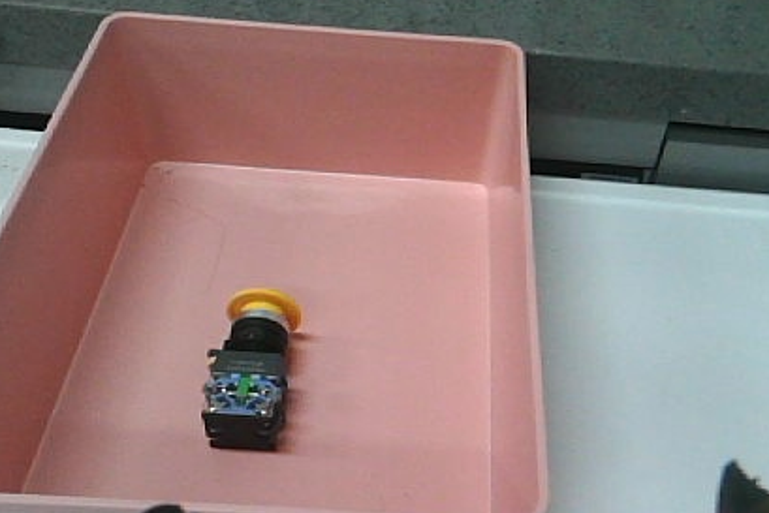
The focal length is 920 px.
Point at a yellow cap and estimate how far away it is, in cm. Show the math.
Location: (254, 297)
Edge pixels: (231, 299), (299, 312)
Span in pixels = sqrt((299 - 231)^2 + (312 - 299)^2) = 69 px
True span: about 3.5 cm
Distance = focal length * true span / span in pixels = 920 * 3.5 / 69 = 46.7 cm
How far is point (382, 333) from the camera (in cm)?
51.0
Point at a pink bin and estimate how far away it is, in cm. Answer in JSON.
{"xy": [343, 170], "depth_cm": 59.5}
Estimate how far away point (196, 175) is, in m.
0.586
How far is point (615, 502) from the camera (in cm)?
44.9
